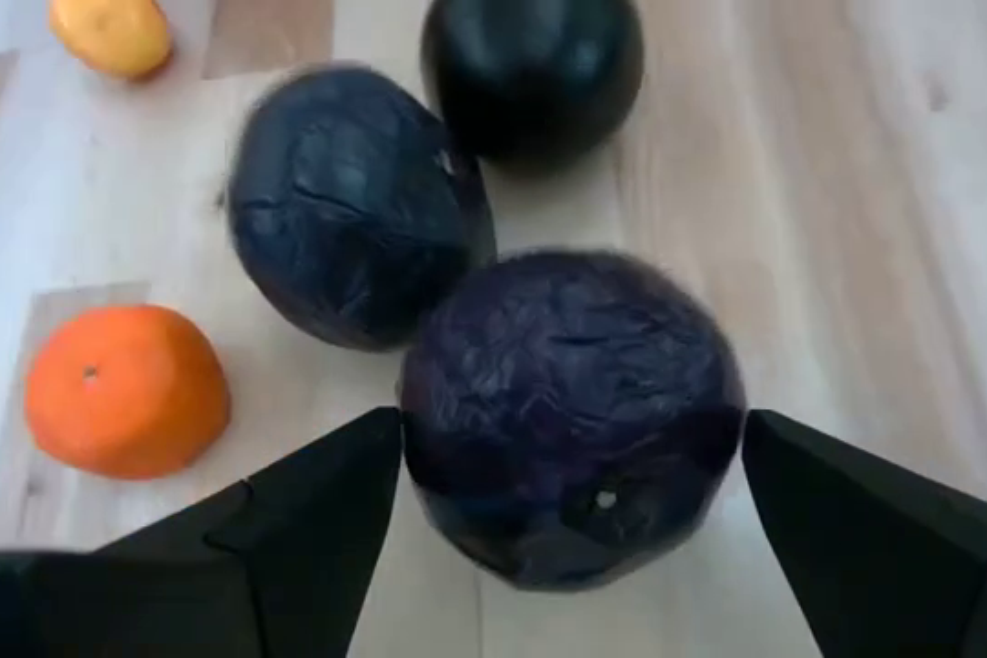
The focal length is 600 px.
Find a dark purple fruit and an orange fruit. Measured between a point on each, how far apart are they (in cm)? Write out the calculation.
Dark purple fruit: at (573, 392), depth ≈ 9.1 cm
Orange fruit: at (125, 382), depth ≈ 13.2 cm
Difference across the image ≈ 9.6 cm
Depth difference = 13.2 - 9.1 = 4.1 cm
Straight-line distance = sqrt(difference across the image^2 + depth difference^2) = sqrt(9.6^2 + 4.1^2) = 10.4 cm
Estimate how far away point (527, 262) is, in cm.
10.2
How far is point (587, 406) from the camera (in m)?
0.091
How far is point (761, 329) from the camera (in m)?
0.152
